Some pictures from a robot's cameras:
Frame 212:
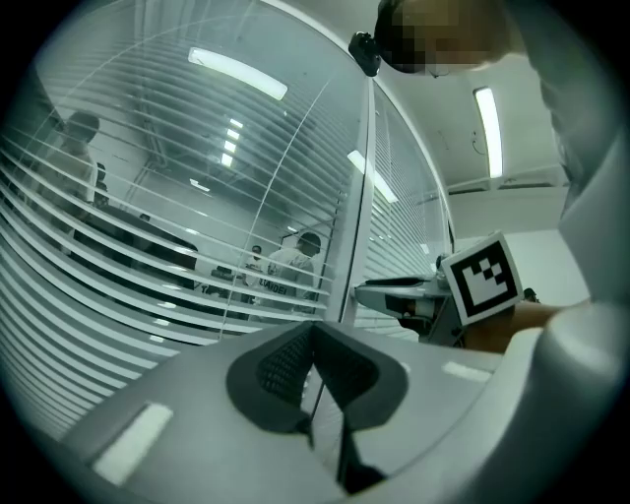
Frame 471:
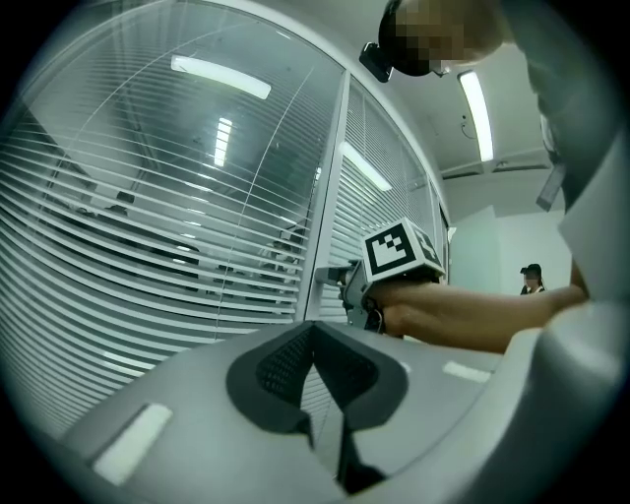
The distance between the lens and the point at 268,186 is 28.9 centimeters.
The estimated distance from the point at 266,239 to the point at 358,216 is 30.8 centimeters.
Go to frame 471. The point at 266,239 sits 28.5 centimeters from the camera.
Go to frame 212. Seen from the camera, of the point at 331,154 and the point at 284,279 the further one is the point at 331,154.
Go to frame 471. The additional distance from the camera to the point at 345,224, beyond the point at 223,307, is 18.8 centimeters.
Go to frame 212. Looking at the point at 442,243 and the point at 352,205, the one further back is the point at 442,243.
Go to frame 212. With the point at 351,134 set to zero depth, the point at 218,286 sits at -17.9 centimeters.
